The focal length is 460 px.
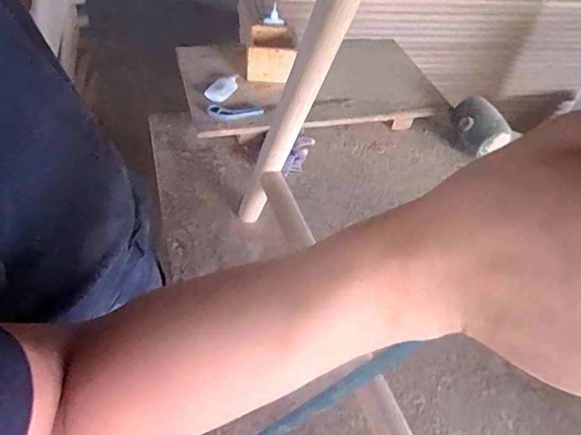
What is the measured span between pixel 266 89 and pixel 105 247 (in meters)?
0.701

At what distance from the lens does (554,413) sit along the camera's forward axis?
0.639m

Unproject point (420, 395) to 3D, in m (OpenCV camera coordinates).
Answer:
(0.184, 0.252, 0.646)

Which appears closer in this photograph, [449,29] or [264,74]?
[264,74]

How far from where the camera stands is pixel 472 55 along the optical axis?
178.7cm

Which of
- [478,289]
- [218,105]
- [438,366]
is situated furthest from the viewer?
[218,105]

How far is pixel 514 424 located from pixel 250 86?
0.798 meters

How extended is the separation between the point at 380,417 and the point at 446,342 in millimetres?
271

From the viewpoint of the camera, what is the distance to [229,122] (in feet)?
3.006

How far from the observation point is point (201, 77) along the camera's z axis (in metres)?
1.010

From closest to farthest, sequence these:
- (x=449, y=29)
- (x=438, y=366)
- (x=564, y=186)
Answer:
(x=564, y=186) < (x=438, y=366) < (x=449, y=29)

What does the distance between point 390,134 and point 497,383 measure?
1.926 ft

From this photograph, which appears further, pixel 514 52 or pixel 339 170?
pixel 514 52

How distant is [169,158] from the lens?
2.955 feet

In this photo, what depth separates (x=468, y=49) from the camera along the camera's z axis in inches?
69.64

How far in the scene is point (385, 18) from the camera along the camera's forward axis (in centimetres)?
164.3

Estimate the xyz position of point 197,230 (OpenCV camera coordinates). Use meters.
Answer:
(-0.163, 0.022, 0.794)

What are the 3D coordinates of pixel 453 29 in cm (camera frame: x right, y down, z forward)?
(60.2, -69.8, 168.6)

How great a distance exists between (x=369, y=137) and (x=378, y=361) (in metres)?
0.765

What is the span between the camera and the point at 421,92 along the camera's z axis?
108.9 cm

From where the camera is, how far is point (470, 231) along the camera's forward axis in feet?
0.592

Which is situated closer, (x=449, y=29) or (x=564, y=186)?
(x=564, y=186)

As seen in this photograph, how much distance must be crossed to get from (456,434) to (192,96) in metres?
0.784
